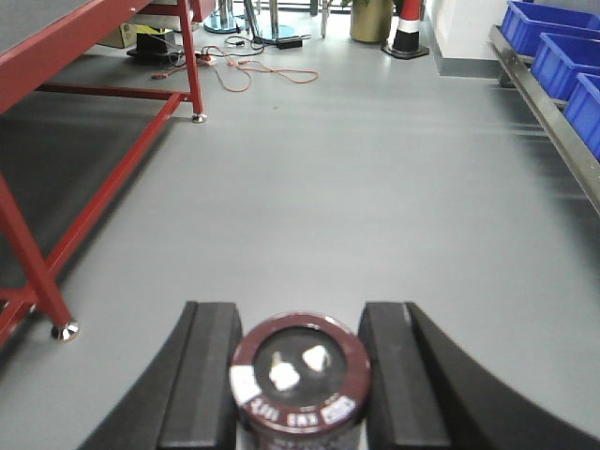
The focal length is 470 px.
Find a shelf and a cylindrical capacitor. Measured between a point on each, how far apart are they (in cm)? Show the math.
Shelf: pixel (553, 123), depth ≈ 174.0 cm
Cylindrical capacitor: pixel (300, 376), depth ≈ 10.7 cm
Offset across the image ≈ 99.8 cm
Depth offset = 174.0 - 10.7 = 163.3 cm
Total distance = √(offset across the image² + depth offset²) = √(99.8² + 163.3²) = 191.4 cm
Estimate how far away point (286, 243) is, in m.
1.666
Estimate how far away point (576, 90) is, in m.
1.675
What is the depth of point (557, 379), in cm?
126.0
